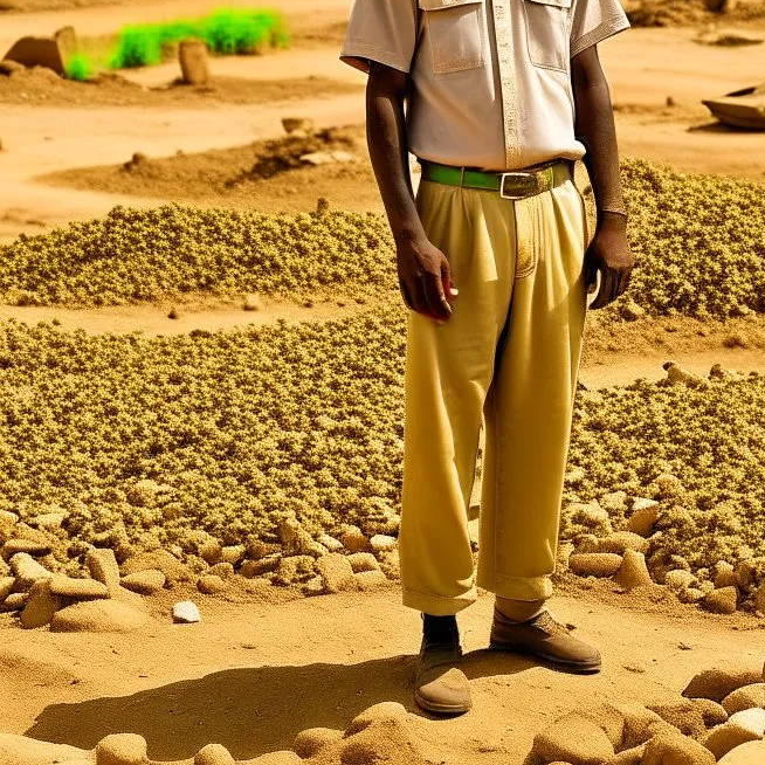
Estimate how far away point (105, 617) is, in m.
3.93
